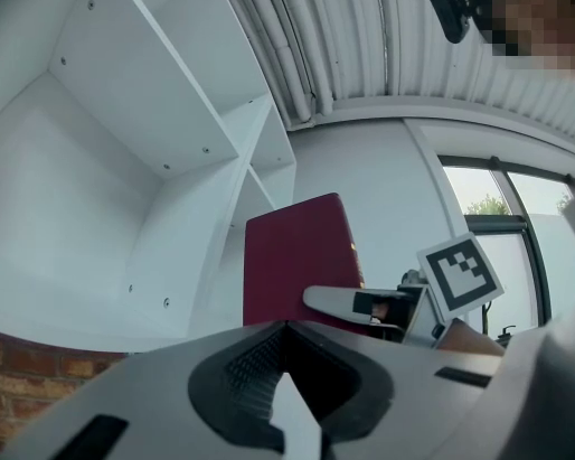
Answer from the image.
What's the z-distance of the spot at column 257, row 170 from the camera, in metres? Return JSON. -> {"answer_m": 0.712}
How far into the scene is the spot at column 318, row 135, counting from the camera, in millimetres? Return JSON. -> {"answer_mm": 1257}
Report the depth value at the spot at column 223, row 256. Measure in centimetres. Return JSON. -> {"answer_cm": 55.6}
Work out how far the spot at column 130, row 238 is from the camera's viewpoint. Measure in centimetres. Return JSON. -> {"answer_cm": 29.0}
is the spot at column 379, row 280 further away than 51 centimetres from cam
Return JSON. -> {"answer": true}
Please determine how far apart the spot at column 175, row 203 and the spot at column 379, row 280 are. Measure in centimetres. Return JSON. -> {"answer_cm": 78.0}
